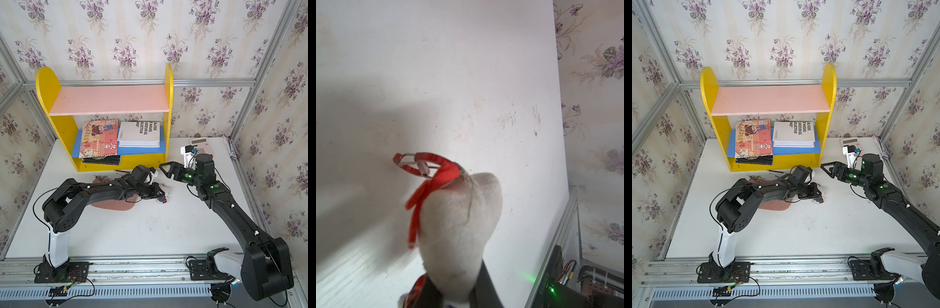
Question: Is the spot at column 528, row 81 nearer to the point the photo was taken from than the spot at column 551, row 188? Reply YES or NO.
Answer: YES.

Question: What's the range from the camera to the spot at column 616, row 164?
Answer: Approximately 48.8 cm.

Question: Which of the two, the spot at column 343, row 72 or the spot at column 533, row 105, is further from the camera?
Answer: The spot at column 533, row 105.

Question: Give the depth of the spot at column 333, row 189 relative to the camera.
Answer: Approximately 8.9 cm.

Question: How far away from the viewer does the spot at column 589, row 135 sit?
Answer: Approximately 49.8 cm.

